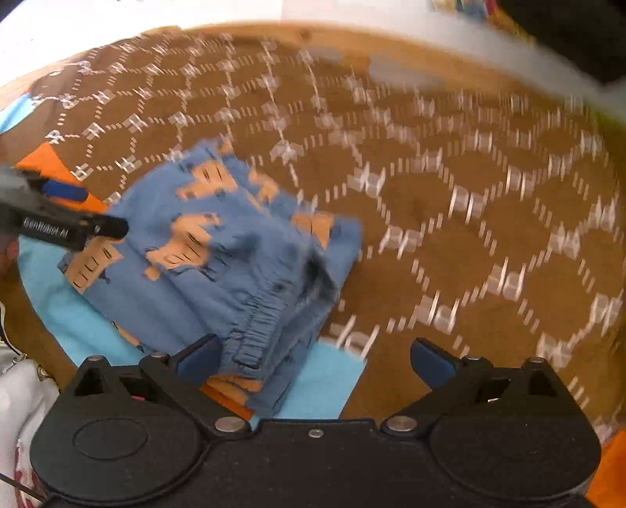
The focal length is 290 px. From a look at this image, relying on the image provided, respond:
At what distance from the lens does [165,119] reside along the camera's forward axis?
1.142 feet

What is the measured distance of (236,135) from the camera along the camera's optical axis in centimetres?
35.0

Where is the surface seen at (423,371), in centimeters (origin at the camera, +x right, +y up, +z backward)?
(4.5, -4.3, -11.6)

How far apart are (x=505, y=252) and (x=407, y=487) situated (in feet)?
0.740

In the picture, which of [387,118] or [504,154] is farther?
[387,118]

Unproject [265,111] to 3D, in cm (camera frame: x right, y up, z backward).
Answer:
(-7.8, 23.9, -38.8)

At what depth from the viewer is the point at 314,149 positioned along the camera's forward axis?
30.7 cm

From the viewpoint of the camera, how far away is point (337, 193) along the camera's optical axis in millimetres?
276

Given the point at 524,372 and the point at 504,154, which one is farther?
the point at 504,154

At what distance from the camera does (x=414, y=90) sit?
38.8 centimetres

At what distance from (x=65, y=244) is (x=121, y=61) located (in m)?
0.459

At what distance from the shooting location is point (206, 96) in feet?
1.274

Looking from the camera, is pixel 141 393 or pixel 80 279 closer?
pixel 141 393

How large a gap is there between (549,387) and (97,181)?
0.441 m

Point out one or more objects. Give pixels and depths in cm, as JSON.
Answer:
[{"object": "pants", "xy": [235, 254], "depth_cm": 19.3}, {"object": "light blue cloth", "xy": [321, 375], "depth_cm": 16.0}]

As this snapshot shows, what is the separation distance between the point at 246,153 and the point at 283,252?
0.186 metres

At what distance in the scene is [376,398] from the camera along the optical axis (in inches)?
6.15

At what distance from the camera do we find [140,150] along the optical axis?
0.321 m
